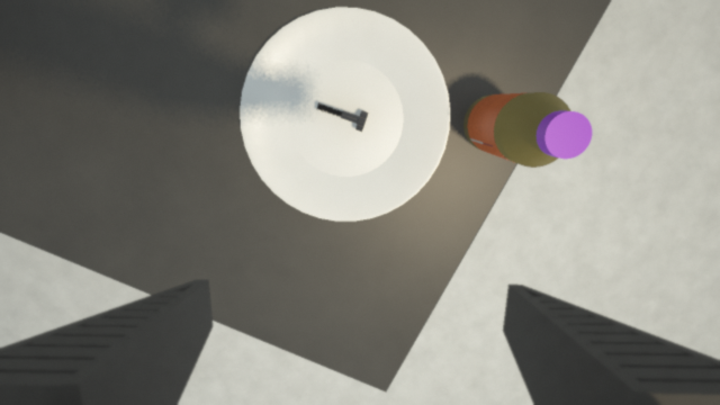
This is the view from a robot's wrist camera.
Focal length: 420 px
Q: Which direction along the image's vertical axis must the gripper shift to point at the plate at pixel (351,81)?
A: Up.
Q: How far up or down in the gripper frame must the TCP shift to be aligned with the bottle at pixel (527,128)?
A: Up 2.5 centimeters.
Q: what's the side-to-side gap from the fingers to the plate at pixel (351,81)
A: Left 0.9 centimeters.
Q: Determine the axial distance between the fingertips and the plate at pixel (351,81).
A: ~31.5 centimeters.
Q: Tell me whether the jaws would still fall short of the bolt at pixel (345,115) once pushed 20 centimeters along their axis. (yes/no)
A: Yes.
Q: How far am I from pixel (86,96), measured at the fingertips?
A: ~40.9 centimeters.
